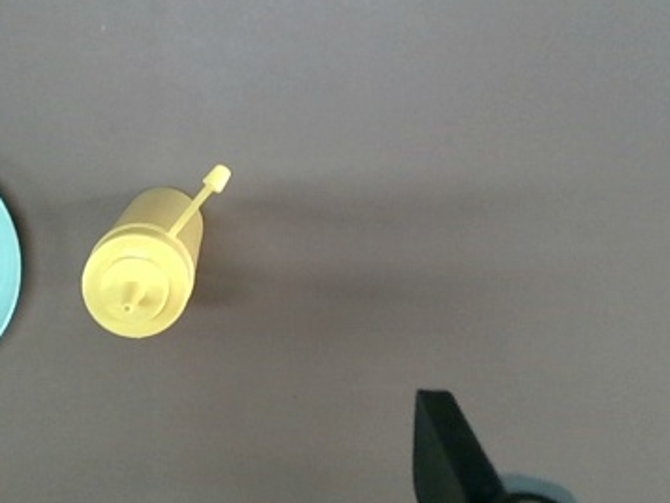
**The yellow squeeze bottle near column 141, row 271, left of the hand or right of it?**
left

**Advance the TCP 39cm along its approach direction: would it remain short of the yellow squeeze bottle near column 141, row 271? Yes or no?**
no

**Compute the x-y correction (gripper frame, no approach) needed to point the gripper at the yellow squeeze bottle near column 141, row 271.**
left by 5.2cm; down by 4.1cm

